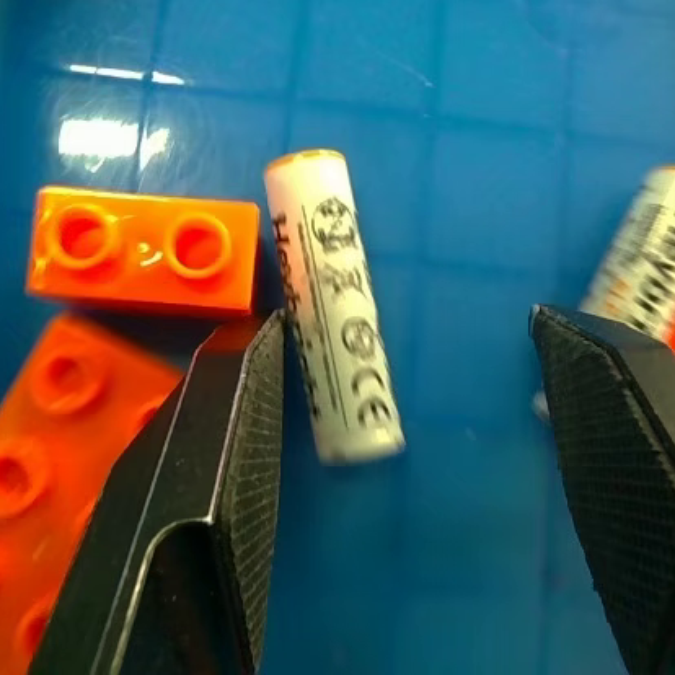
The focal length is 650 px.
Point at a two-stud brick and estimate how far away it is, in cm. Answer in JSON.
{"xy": [144, 253], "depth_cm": 9.4}
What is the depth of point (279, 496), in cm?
10.9
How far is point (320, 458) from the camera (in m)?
0.110
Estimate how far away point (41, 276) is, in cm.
9.2
